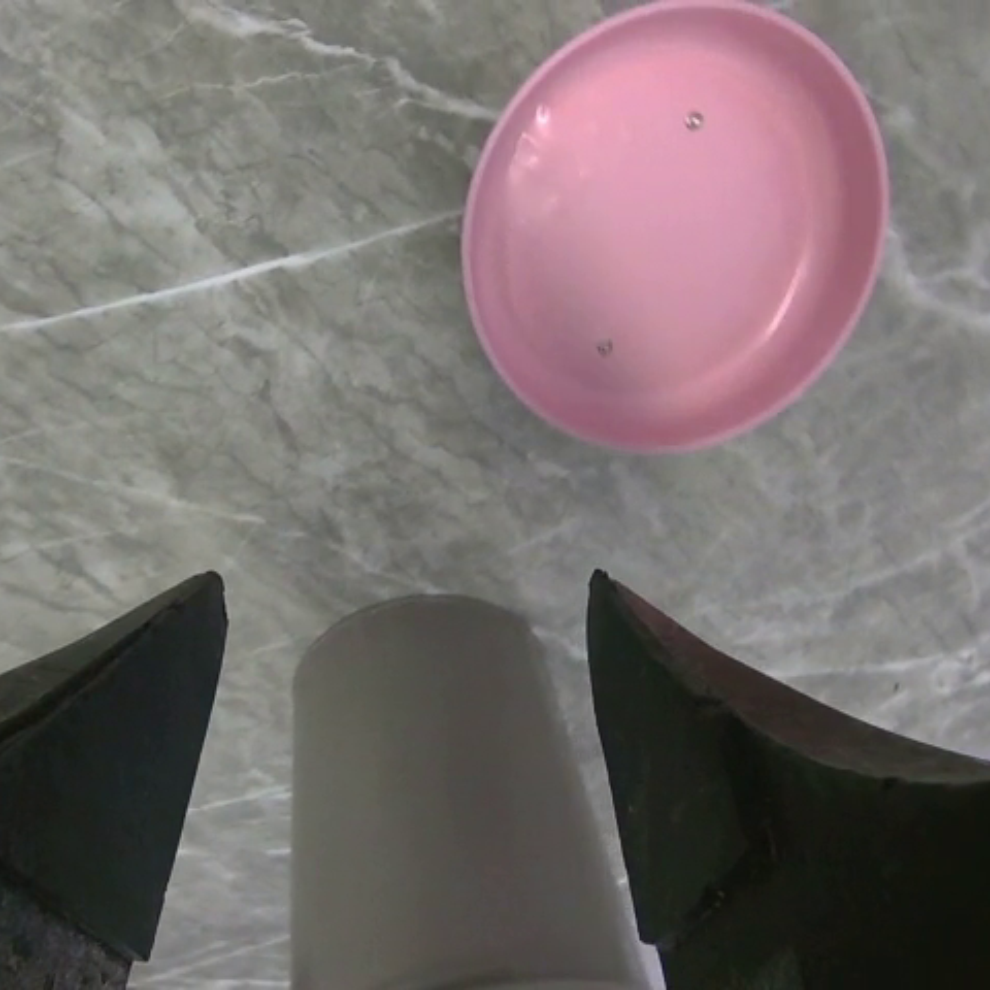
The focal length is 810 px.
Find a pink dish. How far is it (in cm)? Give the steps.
Pixel: (677, 217)
Edges: (463, 226), (885, 226)
Span in pixels = 885 - 463 = 422 px
Physical span ≈ 11.2 cm
Distance = focal length * physical span / span in pixels = 810 * 11.2 / 422 = 21.5 cm
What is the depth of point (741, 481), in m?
0.29
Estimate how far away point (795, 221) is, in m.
0.23
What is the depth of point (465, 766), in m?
0.25
